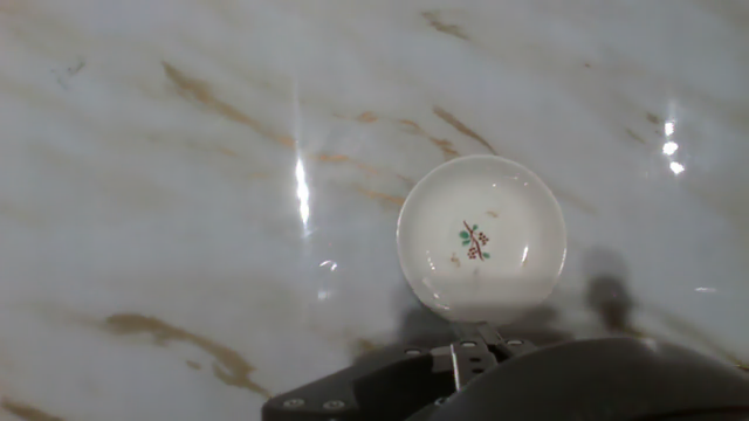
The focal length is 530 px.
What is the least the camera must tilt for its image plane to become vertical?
85°
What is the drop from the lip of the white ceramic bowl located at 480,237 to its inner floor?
1.1 centimeters
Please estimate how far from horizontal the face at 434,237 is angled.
10°
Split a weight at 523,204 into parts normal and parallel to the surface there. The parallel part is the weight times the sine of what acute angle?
23°
